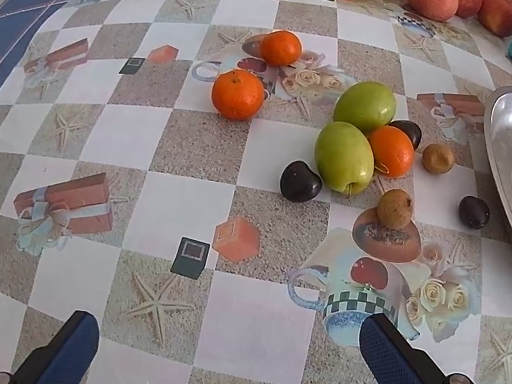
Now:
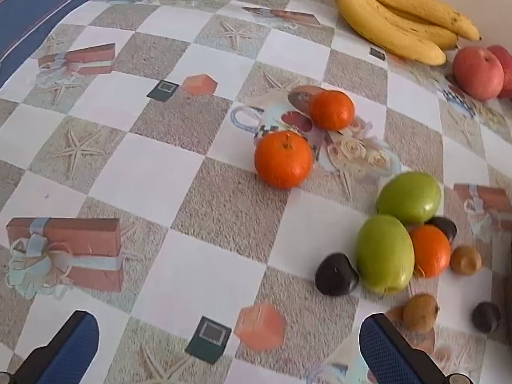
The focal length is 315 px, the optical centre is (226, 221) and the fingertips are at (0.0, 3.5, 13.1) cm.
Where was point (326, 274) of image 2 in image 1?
[288, 182]
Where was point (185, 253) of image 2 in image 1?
[163, 188]
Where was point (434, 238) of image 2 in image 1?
[392, 136]
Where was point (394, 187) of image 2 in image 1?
[345, 98]
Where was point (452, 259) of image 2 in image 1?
[422, 157]
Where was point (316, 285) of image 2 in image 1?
[283, 195]
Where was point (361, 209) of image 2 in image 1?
[321, 127]
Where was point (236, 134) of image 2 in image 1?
[198, 85]
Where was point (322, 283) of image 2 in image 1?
[287, 191]
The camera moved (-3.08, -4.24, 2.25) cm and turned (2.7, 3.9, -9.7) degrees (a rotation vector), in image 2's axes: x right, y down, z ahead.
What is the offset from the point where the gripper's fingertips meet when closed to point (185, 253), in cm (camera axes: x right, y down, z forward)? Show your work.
Same point in image 1: (163, 188)
Lens distortion: small
Corrected for the turn = (163, 188) rotated by (-2.7, -3.9, 9.7) degrees = (146, 190)
Disparity in y = 190 − 253 = -63 px
Pixels from centre = 190 − 221 = -31 px
Depth = (focal length × move down − pixels from centre × move ahead) / disparity = (315 × (-4.24) − (-31) × 2.25) / (-63) = (-1335.6 − (-69.75)) / (-63) = -1265.85 / (-63) = 20.1 cm
Right of the camera = (x − centre x) × depth / focal length = (185 − 226) × 20.1 / 315 = -2.6 cm
Down from the camera = (y − centre y) × depth / focal length = (253 − 221) × 20.1 / 315 = 2.0 cm
Offset = (right, down, depth) − fingertips = (-2.6, 2.0, 20.1) − (0.0, 3.5, 13.1) = (-2.6, -1.5, 7.0) cm
Between the fingers? no
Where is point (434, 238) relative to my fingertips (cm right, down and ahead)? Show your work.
Same point in image 1: (392, 136)
Lens distortion: too large to triangulate
Depth by eye ≈ 17.6 cm
Right of the camera ≈ 13.8 cm
Down from the camera ≈ 1.2 cm
Offset = (right, down, depth) − fingertips = (13.8, 1.2, 17.6) − (0.0, 3.5, 13.1) = (13.8, -2.3, 4.5) cm
Between the fingers? no
